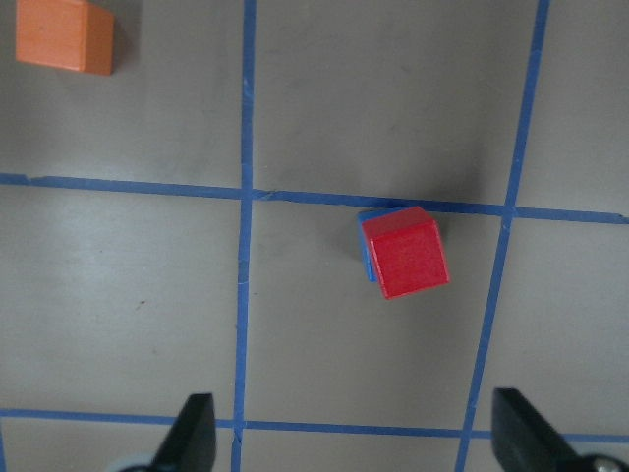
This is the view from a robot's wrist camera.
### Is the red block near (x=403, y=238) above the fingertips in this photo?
Yes.

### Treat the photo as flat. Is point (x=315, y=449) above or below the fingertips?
Below.

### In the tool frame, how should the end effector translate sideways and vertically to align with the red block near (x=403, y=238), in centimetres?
Right: 4.8 cm, up: 3.8 cm.

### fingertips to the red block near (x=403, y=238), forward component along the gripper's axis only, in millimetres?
164 mm.

